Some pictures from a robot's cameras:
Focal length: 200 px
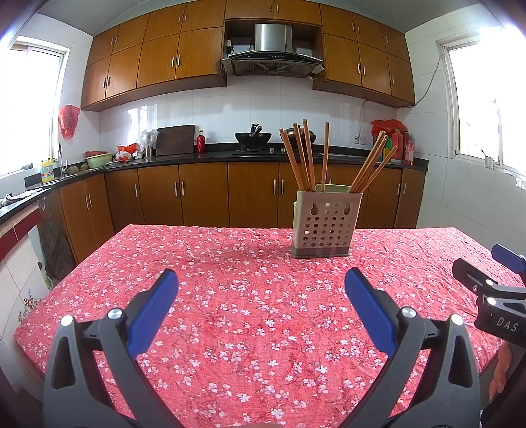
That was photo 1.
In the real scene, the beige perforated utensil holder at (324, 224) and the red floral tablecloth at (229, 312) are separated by twenty-four centimetres, point to point.
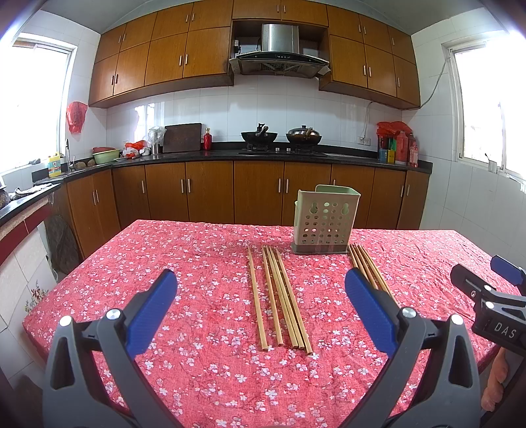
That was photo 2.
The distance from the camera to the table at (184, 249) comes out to forty-three centimetres.
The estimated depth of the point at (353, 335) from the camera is twenty-two centimetres.
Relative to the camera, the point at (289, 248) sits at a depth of forty-six centimetres.
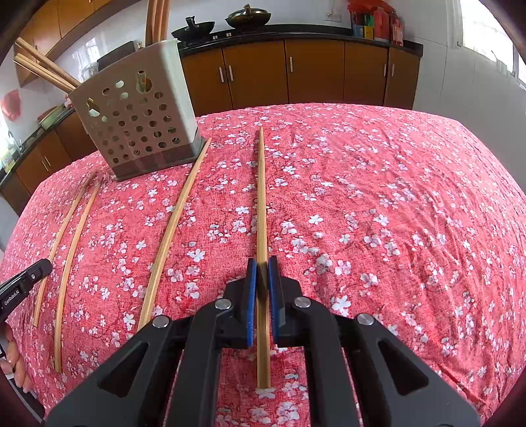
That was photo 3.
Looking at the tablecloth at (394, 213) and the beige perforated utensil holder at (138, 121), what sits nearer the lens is the tablecloth.
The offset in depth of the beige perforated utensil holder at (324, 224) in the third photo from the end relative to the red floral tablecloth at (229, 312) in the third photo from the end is twelve centimetres.
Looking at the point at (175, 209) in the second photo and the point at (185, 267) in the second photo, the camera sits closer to the point at (185, 267) in the second photo.
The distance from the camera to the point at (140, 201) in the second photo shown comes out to one hundred fifty-two centimetres.
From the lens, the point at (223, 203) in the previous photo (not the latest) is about one hundred fifty-five centimetres away.
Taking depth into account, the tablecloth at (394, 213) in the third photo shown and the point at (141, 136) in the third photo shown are twenty-six centimetres apart.
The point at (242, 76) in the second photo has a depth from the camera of one hundred sixty-nine centimetres.
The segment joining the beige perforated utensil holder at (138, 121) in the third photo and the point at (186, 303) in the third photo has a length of eighteen centimetres.
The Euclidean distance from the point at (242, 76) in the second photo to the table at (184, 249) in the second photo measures one hundred ninety-five centimetres.
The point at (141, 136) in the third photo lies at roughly eighteen centimetres from the camera.
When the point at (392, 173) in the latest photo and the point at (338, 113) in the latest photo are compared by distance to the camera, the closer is the point at (392, 173) in the latest photo.
